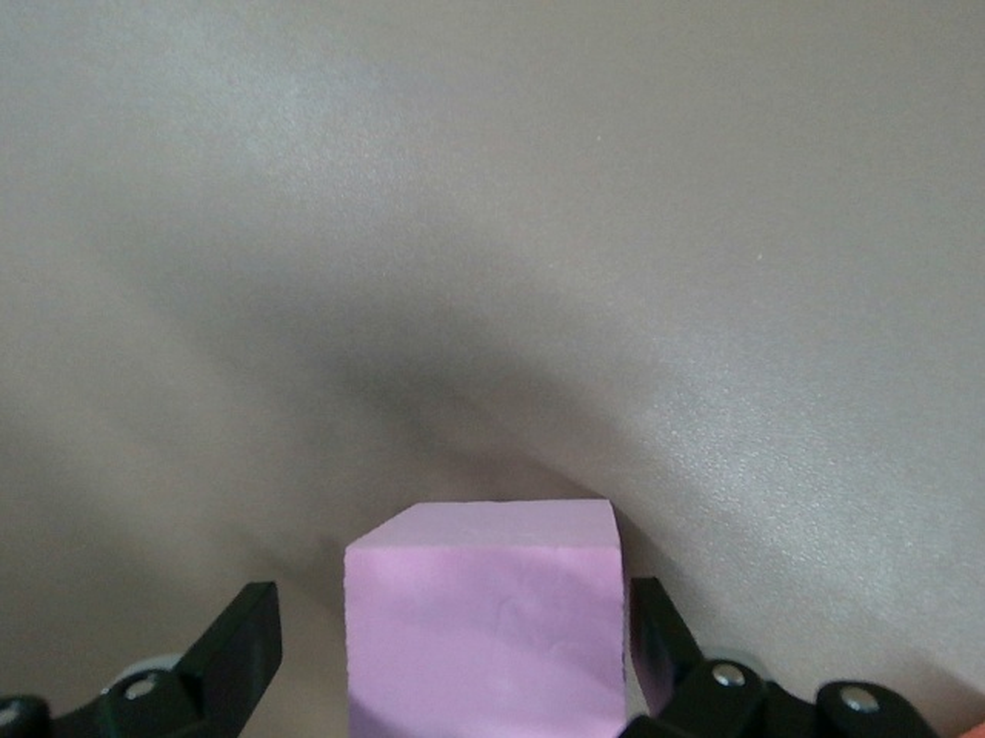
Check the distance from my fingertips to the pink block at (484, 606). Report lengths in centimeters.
approx. 4.2cm
